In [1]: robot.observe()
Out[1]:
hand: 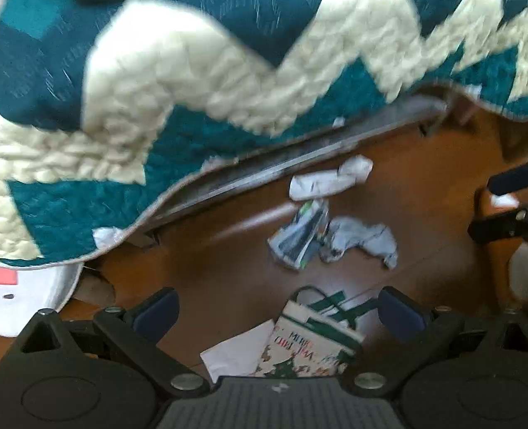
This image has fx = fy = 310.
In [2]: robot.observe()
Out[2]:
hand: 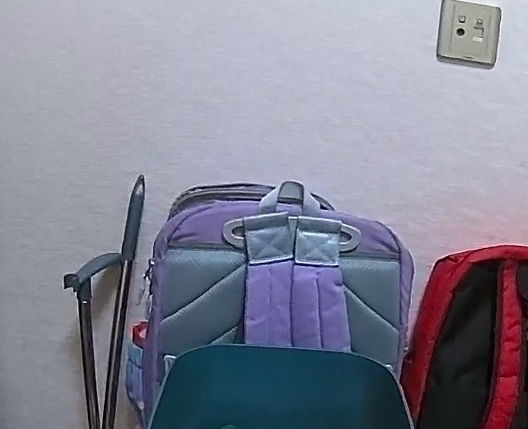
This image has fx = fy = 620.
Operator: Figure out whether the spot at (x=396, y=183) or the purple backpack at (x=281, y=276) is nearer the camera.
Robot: The purple backpack at (x=281, y=276)
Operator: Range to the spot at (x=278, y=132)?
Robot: About 82.5 centimetres
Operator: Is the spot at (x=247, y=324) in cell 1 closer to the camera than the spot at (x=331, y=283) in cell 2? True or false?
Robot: True
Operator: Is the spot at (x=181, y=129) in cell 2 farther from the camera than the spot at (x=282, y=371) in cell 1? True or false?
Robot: True
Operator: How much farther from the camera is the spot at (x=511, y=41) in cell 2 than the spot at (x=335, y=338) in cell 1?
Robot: 33.5 centimetres
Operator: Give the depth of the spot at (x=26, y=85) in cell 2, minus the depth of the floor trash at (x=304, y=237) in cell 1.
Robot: 34.4 centimetres
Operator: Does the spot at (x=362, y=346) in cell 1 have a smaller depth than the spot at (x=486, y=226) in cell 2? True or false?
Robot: True
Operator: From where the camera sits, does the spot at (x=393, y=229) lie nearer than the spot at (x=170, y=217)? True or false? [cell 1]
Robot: False
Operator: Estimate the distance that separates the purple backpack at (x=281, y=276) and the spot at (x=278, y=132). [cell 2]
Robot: About 23.4 centimetres
